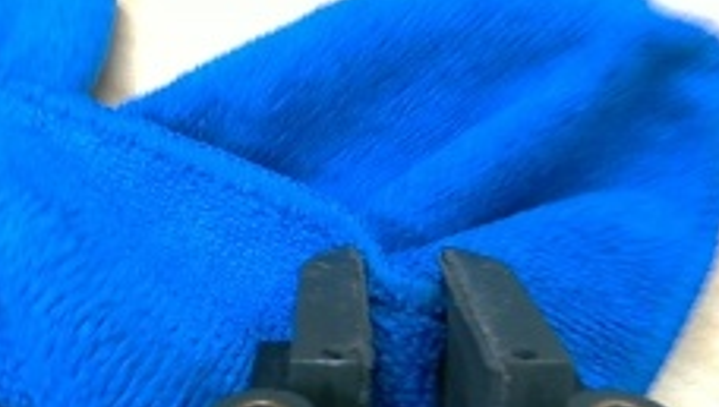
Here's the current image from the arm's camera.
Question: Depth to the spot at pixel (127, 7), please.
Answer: Around 18.6 centimetres.

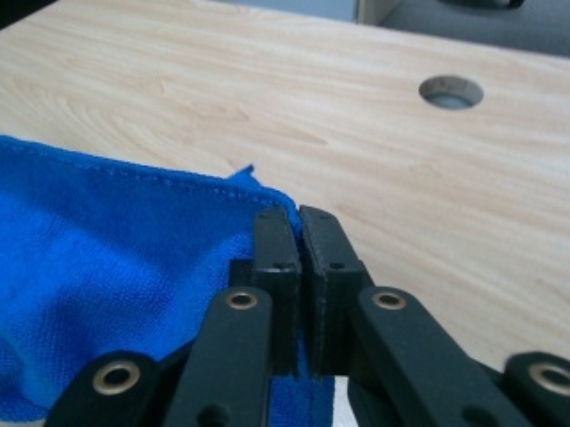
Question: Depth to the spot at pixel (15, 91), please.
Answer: Around 38.4 centimetres.

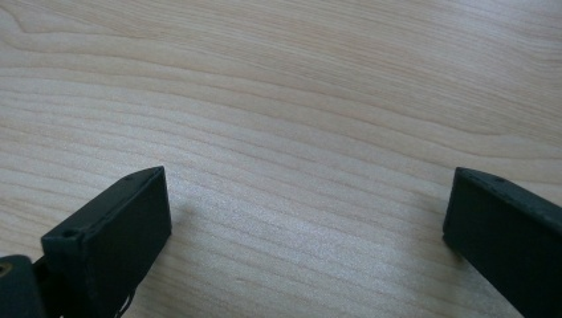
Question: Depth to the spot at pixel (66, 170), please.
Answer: Around 10.8 centimetres.

